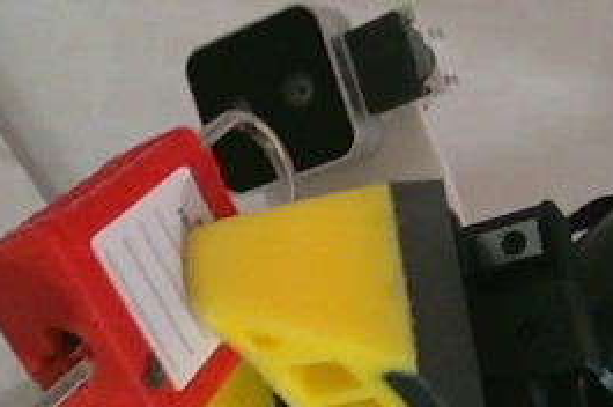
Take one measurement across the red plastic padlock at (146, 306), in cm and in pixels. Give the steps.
Real size ~ 3.8 cm
Opposite edges: (72, 190), (207, 401)
Size in the image = sqrt((207 - 72)**2 + (401 - 190)**2) = 250 px
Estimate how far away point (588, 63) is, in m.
0.676
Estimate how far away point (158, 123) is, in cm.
77.5
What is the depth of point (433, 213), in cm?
17.2
